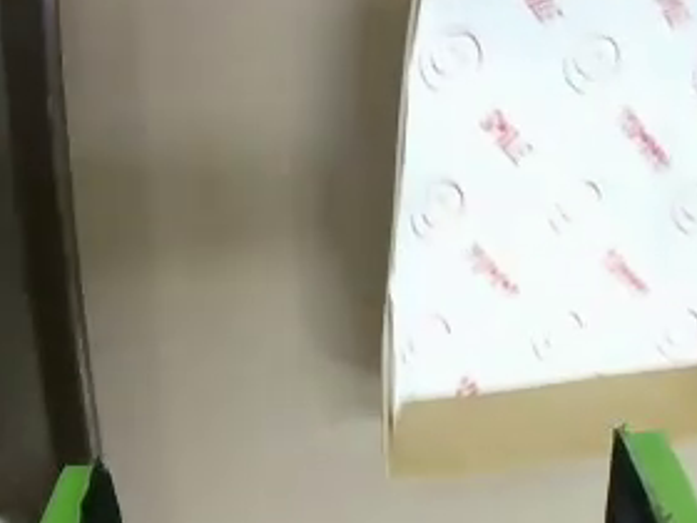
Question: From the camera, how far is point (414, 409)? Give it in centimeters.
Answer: 28.2

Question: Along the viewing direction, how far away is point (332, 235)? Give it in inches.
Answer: 10.1

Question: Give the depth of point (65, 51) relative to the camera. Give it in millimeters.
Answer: 220

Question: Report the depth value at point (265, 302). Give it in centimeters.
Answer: 26.2

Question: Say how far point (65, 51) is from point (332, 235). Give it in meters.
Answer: 0.090

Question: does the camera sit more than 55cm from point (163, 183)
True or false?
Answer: false

